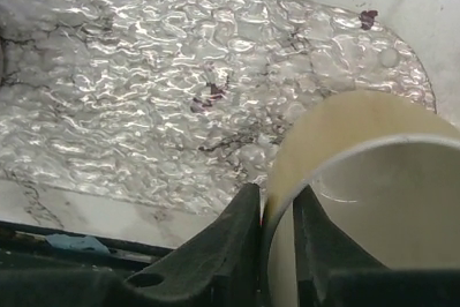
Along the approach axis, how far is the cream mug ahead of the jaws, in centimetres? Answer: 3.3
Does the extended centerline of the gripper come within 4 cm of the cream mug? True or false? Answer: False.
